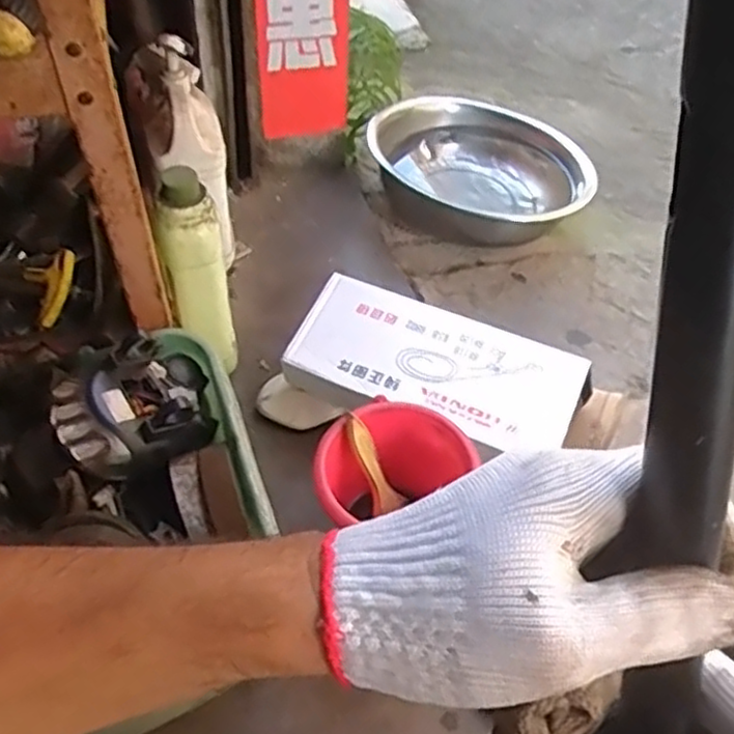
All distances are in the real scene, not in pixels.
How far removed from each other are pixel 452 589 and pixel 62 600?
0.419 feet

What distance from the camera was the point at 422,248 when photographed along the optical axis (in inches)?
44.12

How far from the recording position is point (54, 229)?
85.2 centimetres

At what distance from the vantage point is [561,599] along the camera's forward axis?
209 millimetres

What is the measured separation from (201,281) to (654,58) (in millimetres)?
1826

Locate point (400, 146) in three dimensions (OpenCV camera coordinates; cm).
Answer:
(5.7, -37.1, 122.4)

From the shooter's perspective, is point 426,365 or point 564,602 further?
point 426,365

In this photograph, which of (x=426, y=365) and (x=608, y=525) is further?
(x=426, y=365)

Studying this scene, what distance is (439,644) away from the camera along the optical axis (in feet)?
0.703

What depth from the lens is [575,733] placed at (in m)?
0.219

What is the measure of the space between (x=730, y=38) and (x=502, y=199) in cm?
106.4

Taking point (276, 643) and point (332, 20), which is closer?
point (276, 643)

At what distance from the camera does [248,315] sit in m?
0.956

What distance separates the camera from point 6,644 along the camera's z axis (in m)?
0.237

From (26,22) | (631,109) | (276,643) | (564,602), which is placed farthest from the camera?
(631,109)

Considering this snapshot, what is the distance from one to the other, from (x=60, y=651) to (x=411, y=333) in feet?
2.070

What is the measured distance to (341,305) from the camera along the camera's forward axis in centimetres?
85.4

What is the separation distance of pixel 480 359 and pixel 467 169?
54.7 cm

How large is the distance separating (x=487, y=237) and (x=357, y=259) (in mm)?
222

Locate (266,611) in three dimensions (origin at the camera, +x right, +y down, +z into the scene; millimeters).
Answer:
(-32, 77, 229)

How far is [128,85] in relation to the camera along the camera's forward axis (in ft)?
3.444

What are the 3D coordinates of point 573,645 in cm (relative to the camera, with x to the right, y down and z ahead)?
(5.8, 7.8, 20.3)

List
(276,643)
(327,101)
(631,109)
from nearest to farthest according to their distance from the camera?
(276,643) < (327,101) < (631,109)
